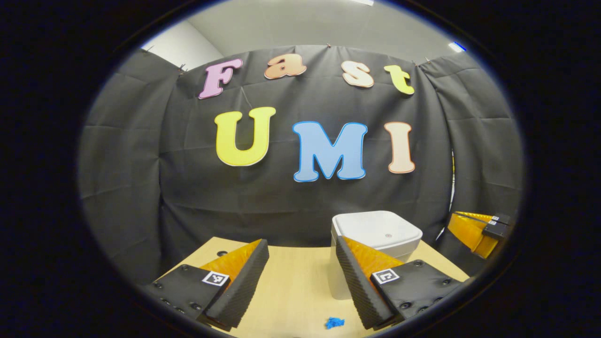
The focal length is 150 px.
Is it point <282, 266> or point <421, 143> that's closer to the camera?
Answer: Point <282, 266>
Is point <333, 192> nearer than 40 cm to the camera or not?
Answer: Nope
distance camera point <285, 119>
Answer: Approx. 99.9 cm
